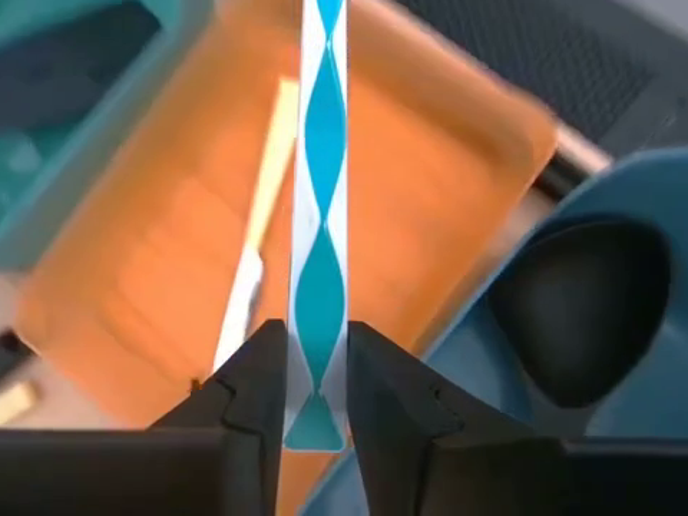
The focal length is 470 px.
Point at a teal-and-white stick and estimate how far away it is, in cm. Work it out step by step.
Pixel: (318, 294)
Edges: (292, 225), (345, 226)
Size in pixels = sqrt((345 - 292)^2 + (226 - 225)^2) = 53 px
Real size ≈ 1.1 cm
Depth = focal length * real size / size in pixels = 470 * 1.1 / 53 = 9.8 cm
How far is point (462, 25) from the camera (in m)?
0.470
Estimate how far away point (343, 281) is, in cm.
9.7
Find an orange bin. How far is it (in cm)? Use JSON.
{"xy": [452, 141], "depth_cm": 29.0}
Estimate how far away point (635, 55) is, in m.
0.444
